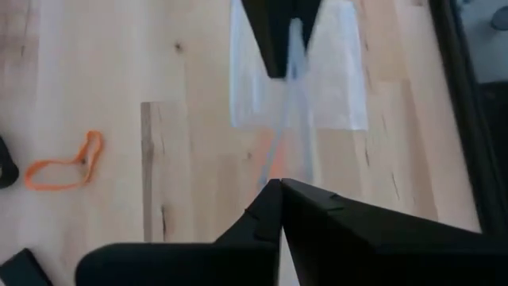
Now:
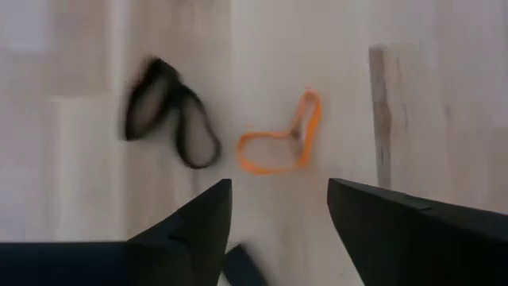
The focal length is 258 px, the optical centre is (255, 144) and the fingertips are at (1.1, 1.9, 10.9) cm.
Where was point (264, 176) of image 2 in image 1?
[54, 192]
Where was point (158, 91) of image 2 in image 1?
out of view
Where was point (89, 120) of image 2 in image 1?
out of view
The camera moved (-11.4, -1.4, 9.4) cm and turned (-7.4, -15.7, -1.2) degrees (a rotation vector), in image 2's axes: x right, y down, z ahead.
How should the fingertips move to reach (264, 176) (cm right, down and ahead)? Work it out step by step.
In image 1: (54, 192)
Lens distortion: small
Without the rotation = (54, 192) rotated by (7.4, 15.7, 1.2) degrees = (151, 151)
Parallax in x = 151 - 264 = -113 px
Pixels from centre = 151 - 255 = -104 px
Depth = (focal length × move right - pixels from centre × move ahead) / parallax = (258 × (-11.4) - (-104) × 9.4) / (-113) = (-2941.2 - (-977.6)) / (-113) = -1963.6 / (-113) = 17.4 cm
Right of the camera = (x - centre x) × depth / focal length = (264 - 255) × 17.4 / 258 = 0.6 cm
Down from the camera = (y - centre y) × depth / focal length = (176 - 144) × 17.4 / 258 = 2.2 cm
Offset = (right, down, depth) - fingertips = (0.6, 2.2, 17.4) - (1.1, 1.9, 10.9) = (-0.5, 0.3, 6.5) cm
Between the fingers? no
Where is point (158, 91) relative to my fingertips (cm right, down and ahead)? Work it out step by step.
In image 1: out of view, so can't triangulate
Depth by eye ≈ 16.7 cm
Right of the camera = (x - centre x) × depth / focal length = (158 - 255) × 16.7 / 258 = -6.3 cm
Down from the camera = (y - centre y) × depth / focal length = (91 - 144) × 16.7 / 258 = -3.4 cm
Offset = (right, down, depth) - fingertips = (-6.3, -3.4, 16.7) - (1.1, 1.9, 10.9) = (-7.4, -5.3, 5.8) cm
Between the fingers? no
